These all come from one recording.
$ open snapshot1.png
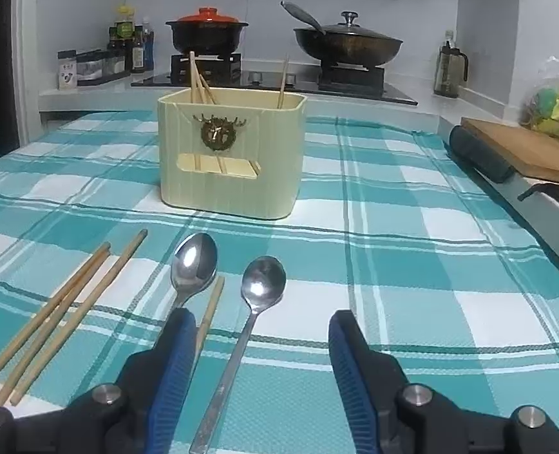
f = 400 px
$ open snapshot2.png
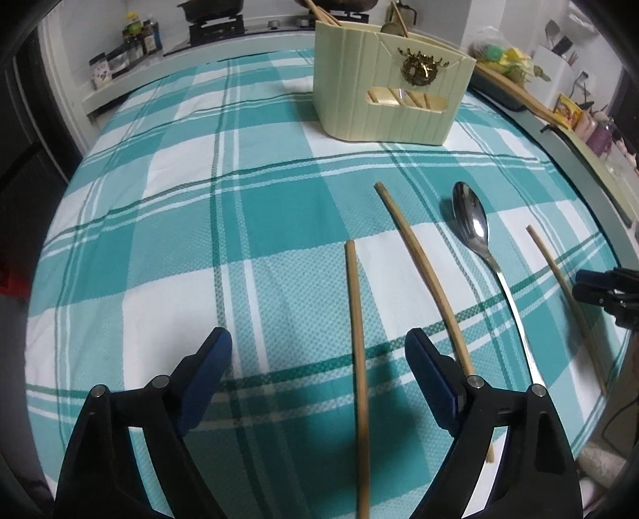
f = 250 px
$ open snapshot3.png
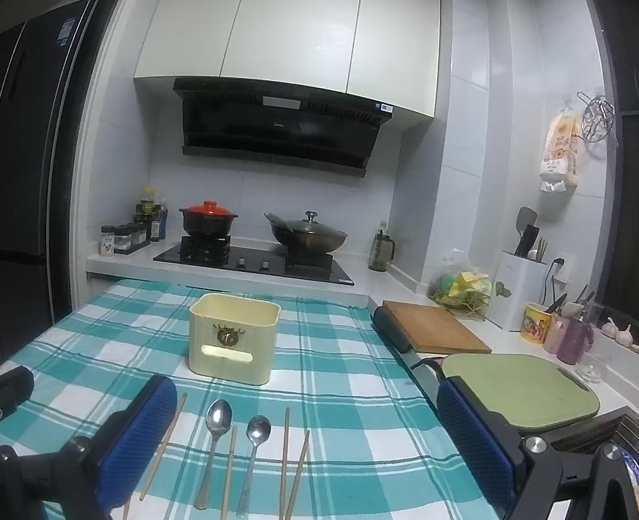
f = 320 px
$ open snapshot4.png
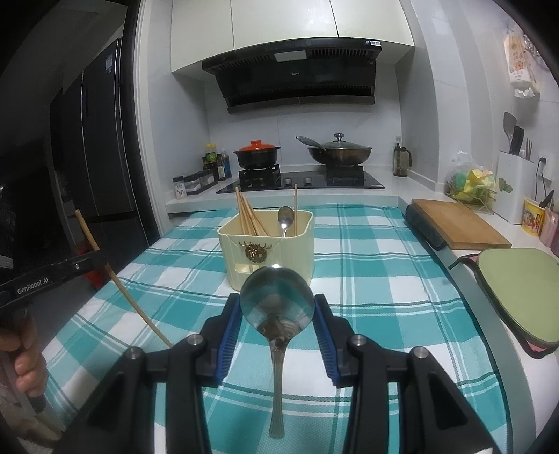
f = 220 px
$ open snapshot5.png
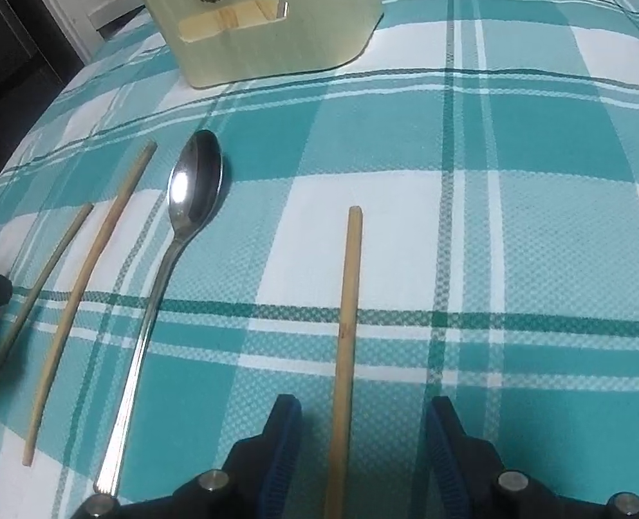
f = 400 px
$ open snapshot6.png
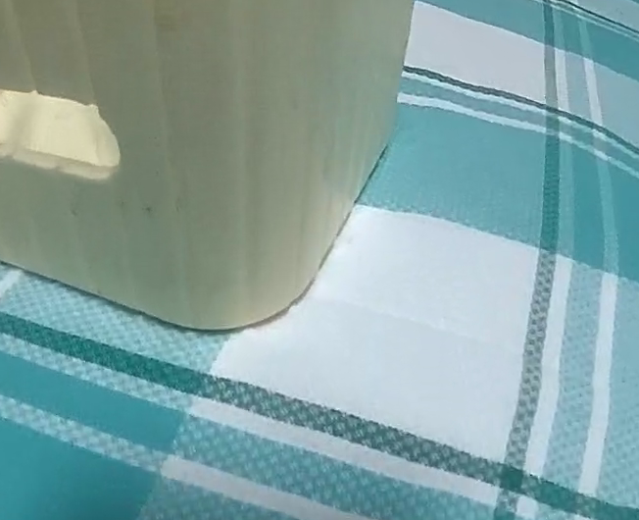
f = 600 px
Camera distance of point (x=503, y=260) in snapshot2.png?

0.171 m.

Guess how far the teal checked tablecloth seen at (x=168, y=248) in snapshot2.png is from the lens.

0.162 m.

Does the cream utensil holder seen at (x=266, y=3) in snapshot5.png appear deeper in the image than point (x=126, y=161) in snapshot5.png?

No.

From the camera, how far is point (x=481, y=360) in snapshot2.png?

0.129 m.

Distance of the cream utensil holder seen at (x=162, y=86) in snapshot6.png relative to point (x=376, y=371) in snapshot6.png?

0.086 m.

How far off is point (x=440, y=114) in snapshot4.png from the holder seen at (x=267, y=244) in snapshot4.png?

0.895 m.

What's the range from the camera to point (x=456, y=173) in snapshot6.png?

0.205 m.

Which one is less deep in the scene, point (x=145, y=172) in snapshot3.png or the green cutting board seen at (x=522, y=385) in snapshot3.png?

The green cutting board seen at (x=522, y=385) in snapshot3.png.

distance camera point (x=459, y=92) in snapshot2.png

0.182 m.

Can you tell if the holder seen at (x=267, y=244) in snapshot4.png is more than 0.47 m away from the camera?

No.

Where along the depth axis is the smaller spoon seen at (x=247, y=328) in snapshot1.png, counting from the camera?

0.281 m.

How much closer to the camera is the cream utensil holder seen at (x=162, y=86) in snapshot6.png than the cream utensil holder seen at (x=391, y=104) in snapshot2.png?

0.098 m.

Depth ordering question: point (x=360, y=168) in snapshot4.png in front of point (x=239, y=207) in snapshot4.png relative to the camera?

No.

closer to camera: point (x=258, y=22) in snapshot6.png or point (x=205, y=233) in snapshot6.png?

Point (x=258, y=22) in snapshot6.png.

